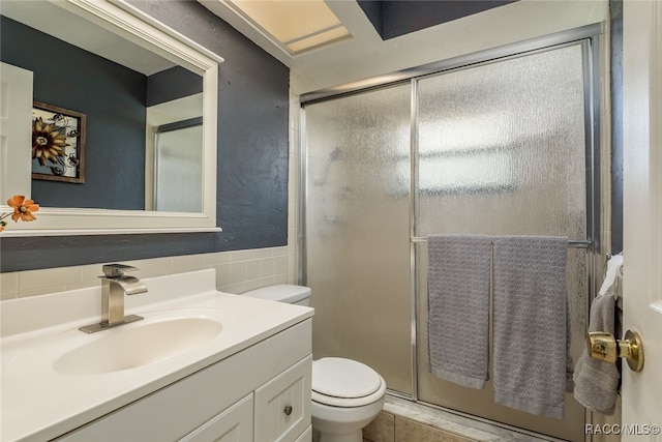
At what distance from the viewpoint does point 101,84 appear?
3.47 feet

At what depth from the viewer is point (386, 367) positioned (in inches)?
70.5

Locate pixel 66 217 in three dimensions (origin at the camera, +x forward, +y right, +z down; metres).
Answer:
(0.94, -0.82, -0.01)

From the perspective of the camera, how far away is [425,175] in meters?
1.66

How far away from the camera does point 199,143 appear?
137 cm

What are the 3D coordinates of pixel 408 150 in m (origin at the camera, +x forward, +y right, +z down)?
(1.72, 0.44, -0.40)

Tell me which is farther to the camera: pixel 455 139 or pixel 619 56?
pixel 455 139

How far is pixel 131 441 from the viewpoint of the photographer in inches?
23.0

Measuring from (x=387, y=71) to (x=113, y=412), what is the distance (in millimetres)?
1881

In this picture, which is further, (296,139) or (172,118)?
(296,139)

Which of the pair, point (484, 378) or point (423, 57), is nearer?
point (484, 378)

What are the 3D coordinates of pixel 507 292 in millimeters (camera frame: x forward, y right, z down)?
(1368, 796, 322)

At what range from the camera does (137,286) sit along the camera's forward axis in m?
0.87

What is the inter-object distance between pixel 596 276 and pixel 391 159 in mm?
1090

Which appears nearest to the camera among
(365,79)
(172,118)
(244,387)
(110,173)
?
(244,387)

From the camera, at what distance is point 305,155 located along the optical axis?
6.76ft

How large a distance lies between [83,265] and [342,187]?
1.34 m

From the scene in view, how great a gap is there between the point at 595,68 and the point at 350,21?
1.11m

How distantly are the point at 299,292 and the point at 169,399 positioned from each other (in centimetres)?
106

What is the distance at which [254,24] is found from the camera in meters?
1.52

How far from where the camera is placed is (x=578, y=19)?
53.5 inches

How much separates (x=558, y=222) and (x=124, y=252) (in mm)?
1800

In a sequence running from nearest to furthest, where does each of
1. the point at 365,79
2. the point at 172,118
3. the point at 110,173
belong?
the point at 110,173 → the point at 172,118 → the point at 365,79
